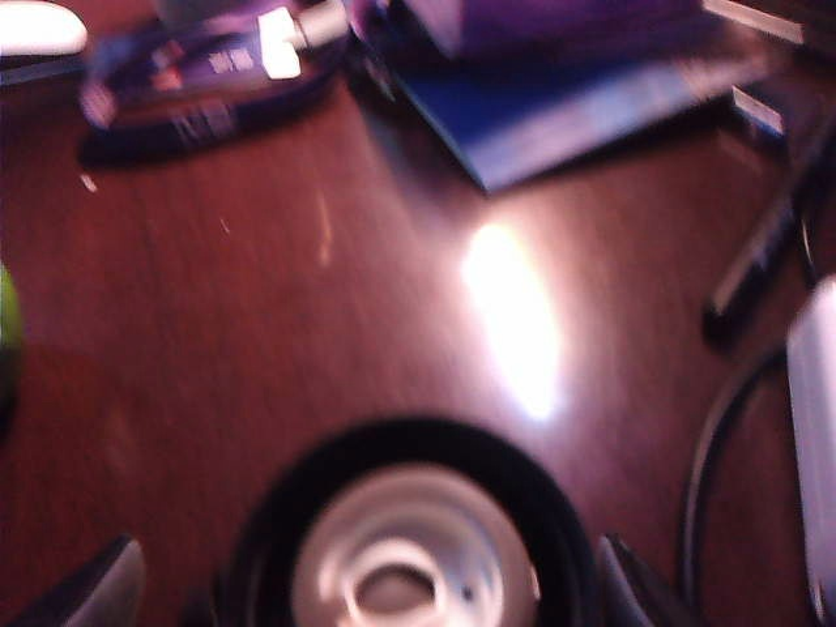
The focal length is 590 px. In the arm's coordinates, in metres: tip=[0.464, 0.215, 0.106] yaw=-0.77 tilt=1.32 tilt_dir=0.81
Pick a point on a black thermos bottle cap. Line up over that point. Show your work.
Black thermos bottle cap: pixel (409, 528)
Spot straight below the gripper: (374, 563)
Offset right in the image ≈ 0.006 m
Offset up in the image ≈ 0.006 m
Image right, in the arm's axes = (cos(yaw), sin(yaw)) = (cos(-0.77), sin(-0.77)) = (0.718, -0.696)
Image up, in the arm's axes = (-sin(yaw), cos(yaw)) = (0.696, 0.718)
Move = offset right × image right + offset up × image up = 0.006 × (0.718, -0.696) + 0.006 × (0.696, 0.718) = (0.008, 0.000) m
Target = tip + move = (0.464, 0.215) + (0.008, 0.000) = (0.472, 0.215) m
Length of the move = √(0.008² + 0.000²) = 0.008 m
Lined up to begin with (within 0.02 m)? 0.008 < 0.02, so yes
